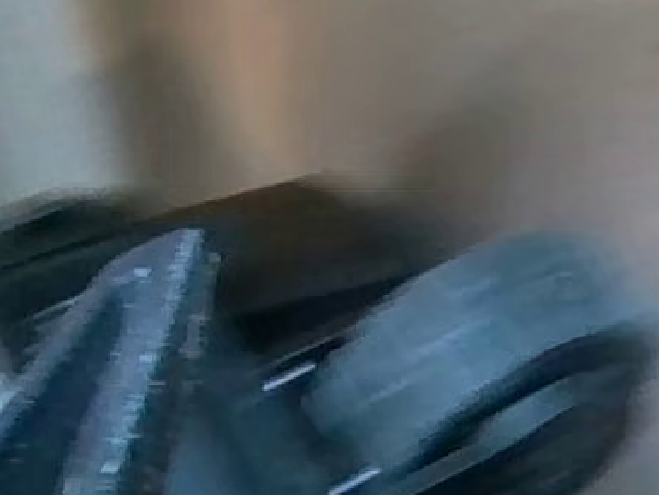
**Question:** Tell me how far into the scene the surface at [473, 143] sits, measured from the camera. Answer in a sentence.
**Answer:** Along the camera's viewing axis, the surface at [473, 143] is 20.0 inches out.

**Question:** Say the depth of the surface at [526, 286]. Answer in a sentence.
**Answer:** Looking through the camera, the surface at [526, 286] is about 15.5 inches away.

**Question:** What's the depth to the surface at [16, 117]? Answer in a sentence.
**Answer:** The range from the camera to the surface at [16, 117] is 40.4 inches.

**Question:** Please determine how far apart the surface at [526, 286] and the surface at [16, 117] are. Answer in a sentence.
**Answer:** The direct distance between the surface at [526, 286] and the surface at [16, 117] works out to 28.9 inches.

